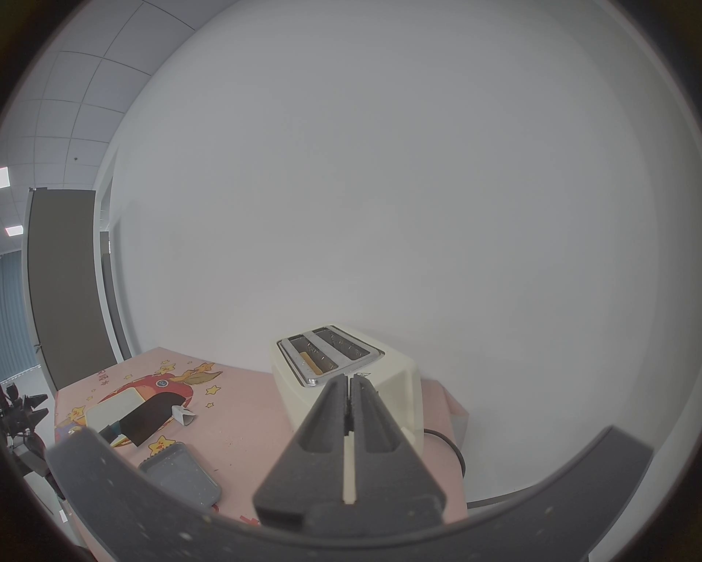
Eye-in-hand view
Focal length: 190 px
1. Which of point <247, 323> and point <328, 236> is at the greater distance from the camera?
point <247, 323>
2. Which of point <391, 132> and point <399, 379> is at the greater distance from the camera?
point <391, 132>
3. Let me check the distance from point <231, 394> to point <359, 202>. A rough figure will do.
508 mm
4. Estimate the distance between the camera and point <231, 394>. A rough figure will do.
359 mm
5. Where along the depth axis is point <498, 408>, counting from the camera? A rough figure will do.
312 mm
